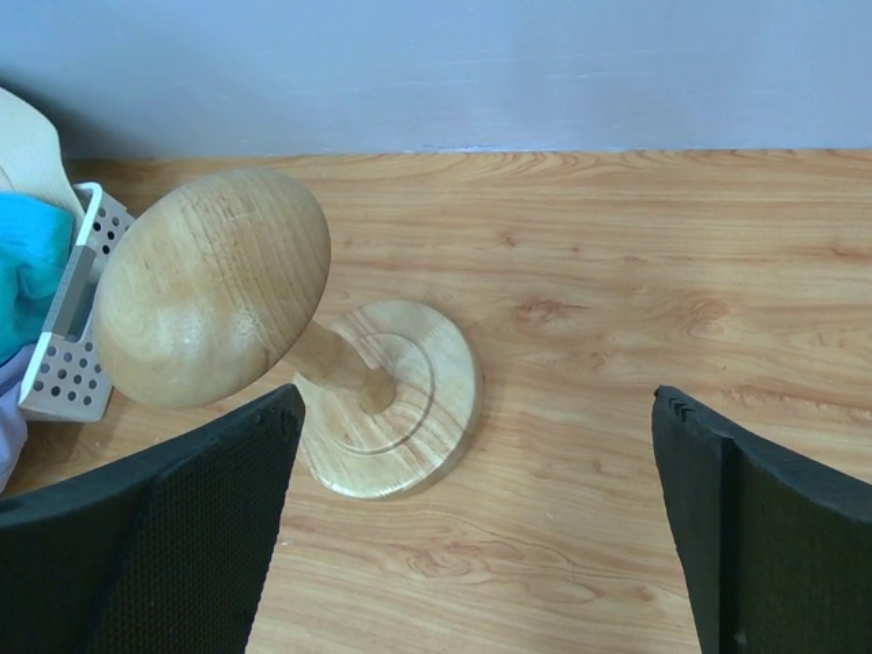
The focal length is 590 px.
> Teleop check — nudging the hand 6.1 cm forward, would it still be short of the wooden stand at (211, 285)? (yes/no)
yes
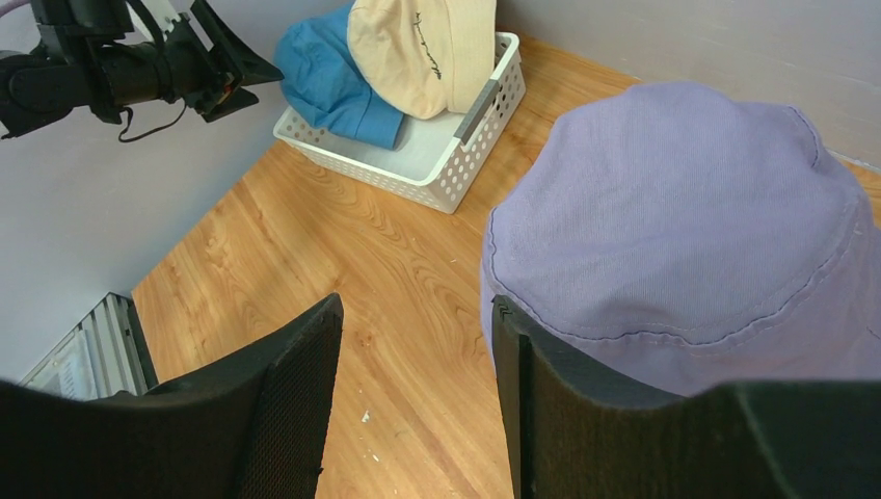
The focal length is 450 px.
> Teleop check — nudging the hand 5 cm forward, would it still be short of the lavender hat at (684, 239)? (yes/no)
no
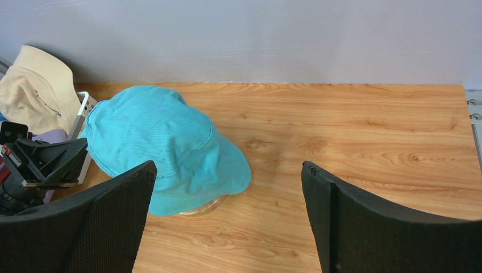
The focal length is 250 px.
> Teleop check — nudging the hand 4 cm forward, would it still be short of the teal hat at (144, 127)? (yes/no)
yes
